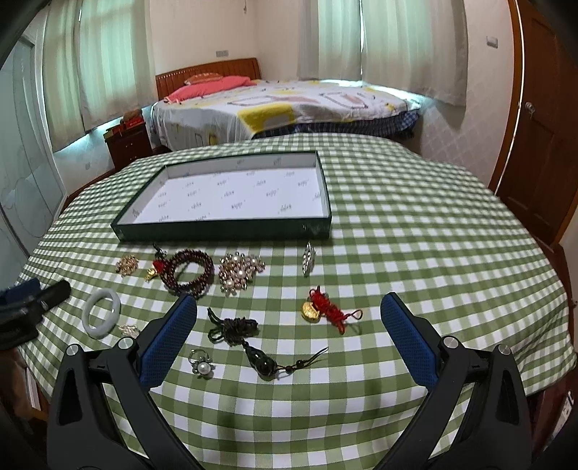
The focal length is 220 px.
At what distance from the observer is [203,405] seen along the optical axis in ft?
0.427

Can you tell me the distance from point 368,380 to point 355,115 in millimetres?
1079

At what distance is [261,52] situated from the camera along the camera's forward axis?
7.177ft

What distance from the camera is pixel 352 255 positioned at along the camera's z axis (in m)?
0.249

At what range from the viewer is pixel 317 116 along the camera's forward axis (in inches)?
31.68

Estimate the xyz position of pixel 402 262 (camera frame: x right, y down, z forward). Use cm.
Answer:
(13.4, 3.4, 23.6)

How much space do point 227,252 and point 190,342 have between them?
0.119 meters

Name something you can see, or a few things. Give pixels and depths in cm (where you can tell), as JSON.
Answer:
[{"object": "dark red bead bracelet", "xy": [188, 273]}, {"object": "wooden nightstand", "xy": [128, 145], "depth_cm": 163.4}, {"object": "dark cord pendant", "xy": [263, 364]}, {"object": "shallow dark green tray", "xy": [224, 230], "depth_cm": 26.6}, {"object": "pearl ring", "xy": [202, 368]}, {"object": "round table", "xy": [434, 253], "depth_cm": 24.1}]

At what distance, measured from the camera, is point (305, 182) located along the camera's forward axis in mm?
377

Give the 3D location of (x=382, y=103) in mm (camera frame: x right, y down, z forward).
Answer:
(562, -784, 1097)

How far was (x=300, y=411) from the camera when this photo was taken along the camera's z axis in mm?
128

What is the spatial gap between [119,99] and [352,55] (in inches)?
90.96

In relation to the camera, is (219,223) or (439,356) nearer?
(439,356)

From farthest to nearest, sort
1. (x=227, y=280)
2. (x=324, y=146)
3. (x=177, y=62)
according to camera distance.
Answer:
(x=177, y=62), (x=324, y=146), (x=227, y=280)

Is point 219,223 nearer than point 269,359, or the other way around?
point 269,359

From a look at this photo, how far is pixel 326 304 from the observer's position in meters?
0.194

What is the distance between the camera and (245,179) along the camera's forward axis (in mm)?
399

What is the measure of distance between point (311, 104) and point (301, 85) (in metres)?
0.972
